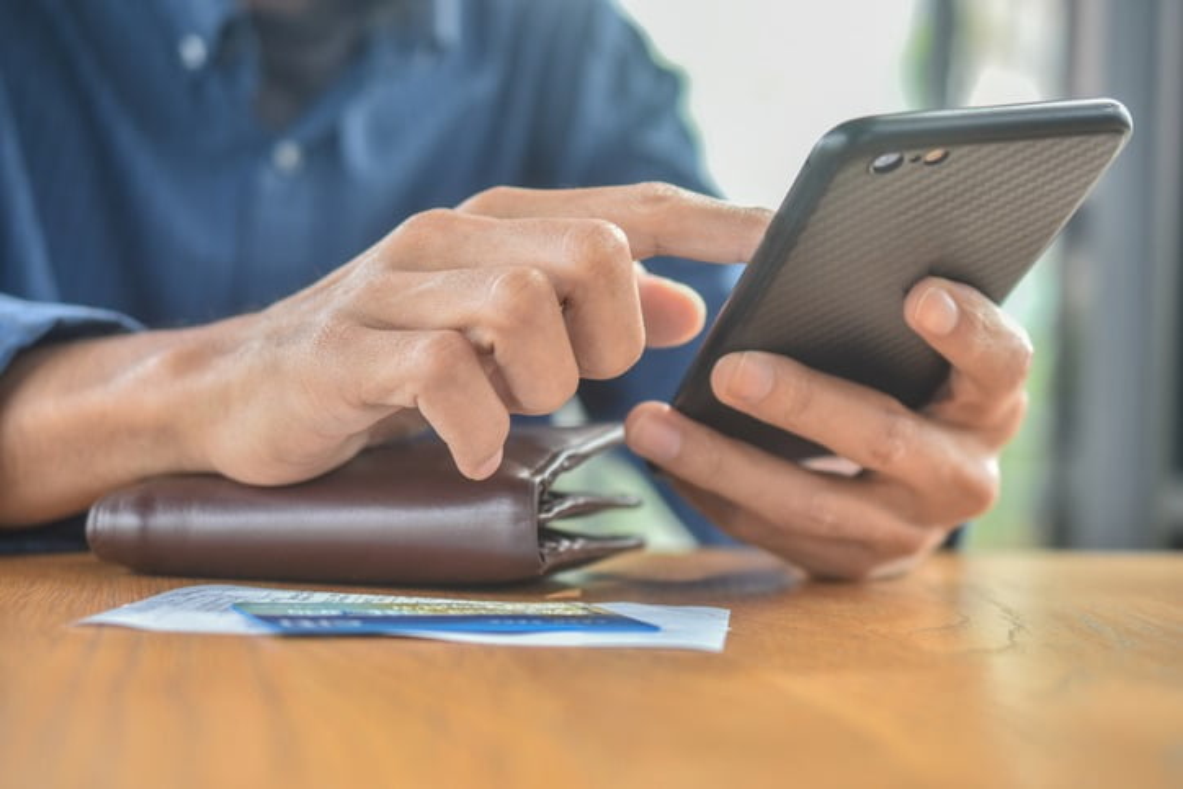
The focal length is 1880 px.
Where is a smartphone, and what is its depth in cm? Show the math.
Location: (899, 240)
Edge pixels: (677, 407), (1111, 100)
Size in pixels = √((1111 − 677)² + (407 − 100)²) = 532 px
Physical size ≈ 13.2 cm
Depth = focal length × physical size / size in pixels = 1880 × 13.2 / 532 = 46.6 cm
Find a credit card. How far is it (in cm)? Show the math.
Location: (437, 616)
Edge pixels: (234, 606), (659, 629)
Size in pixels = √((659 − 234)² + (629 − 606)²) = 426 px
Physical size ≈ 9.3 cm
Depth = focal length × physical size / size in pixels = 1880 × 9.3 / 426 = 41.0 cm
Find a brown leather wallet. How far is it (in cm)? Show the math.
Location: (371, 518)
Edge pixels: (87, 538), (636, 503)
Size in pixels = √((636 − 87)² + (538 − 503)²) = 550 px
Physical size ≈ 14.4 cm
Depth = focal length × physical size / size in pixels = 1880 × 14.4 / 550 = 49.2 cm
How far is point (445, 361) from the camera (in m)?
0.46
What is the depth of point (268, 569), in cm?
49.3
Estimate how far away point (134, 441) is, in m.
0.54
